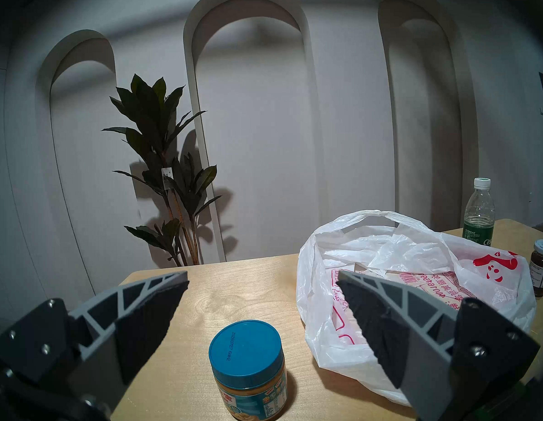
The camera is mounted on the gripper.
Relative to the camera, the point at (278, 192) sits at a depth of 5 feet.
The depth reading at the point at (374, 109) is 5 feet.
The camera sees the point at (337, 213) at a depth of 5 feet.
